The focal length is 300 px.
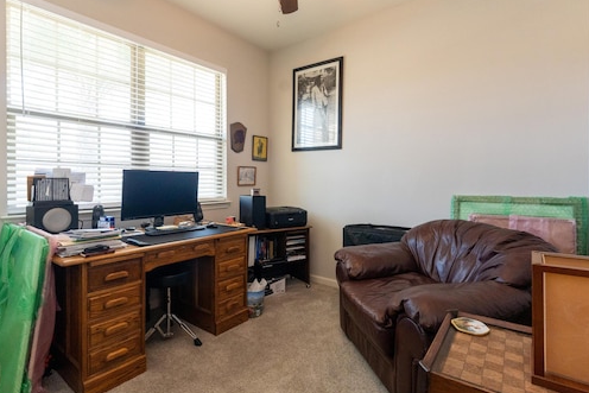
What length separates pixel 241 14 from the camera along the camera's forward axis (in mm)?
2962

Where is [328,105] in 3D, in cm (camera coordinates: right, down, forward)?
(39, -105, 337)

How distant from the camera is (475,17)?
2463 mm

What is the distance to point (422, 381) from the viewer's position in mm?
905

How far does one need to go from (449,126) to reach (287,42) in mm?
2160

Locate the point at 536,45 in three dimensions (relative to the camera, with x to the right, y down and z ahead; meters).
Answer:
(1.85, -1.16, 2.22)

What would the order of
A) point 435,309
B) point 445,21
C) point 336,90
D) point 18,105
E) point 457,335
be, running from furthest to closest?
point 336,90 → point 445,21 → point 18,105 → point 435,309 → point 457,335

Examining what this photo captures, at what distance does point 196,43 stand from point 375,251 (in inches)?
105

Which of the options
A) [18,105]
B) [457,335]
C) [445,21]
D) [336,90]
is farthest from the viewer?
[336,90]

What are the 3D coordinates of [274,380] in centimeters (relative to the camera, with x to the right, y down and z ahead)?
(-12, 111, 183)

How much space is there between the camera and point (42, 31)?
2087mm

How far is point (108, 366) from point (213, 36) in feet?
10.0

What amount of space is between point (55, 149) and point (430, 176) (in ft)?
10.1

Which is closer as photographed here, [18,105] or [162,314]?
[18,105]

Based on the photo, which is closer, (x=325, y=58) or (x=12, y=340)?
(x=12, y=340)

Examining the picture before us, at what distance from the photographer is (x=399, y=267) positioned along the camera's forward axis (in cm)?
229

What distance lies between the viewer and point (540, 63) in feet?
7.26

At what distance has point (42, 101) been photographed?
2111 millimetres

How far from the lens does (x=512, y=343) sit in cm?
101

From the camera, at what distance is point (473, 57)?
8.18ft

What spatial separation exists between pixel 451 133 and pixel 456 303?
1780 millimetres

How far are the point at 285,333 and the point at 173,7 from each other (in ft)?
10.2

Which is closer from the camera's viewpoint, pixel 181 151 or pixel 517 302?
pixel 517 302
